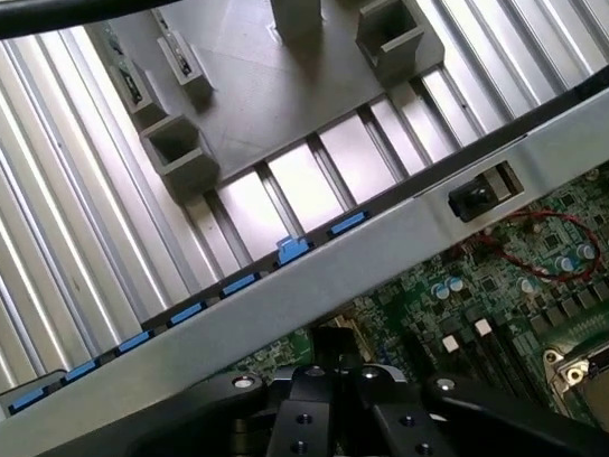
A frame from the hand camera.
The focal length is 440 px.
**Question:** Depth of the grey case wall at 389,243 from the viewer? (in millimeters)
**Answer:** 120 mm

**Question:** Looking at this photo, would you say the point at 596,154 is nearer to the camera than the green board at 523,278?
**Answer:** yes

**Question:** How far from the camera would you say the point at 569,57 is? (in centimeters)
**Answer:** 29 cm

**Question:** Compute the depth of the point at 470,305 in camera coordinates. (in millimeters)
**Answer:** 263 mm

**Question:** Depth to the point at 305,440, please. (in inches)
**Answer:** 3 in

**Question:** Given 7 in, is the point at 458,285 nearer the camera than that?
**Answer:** no

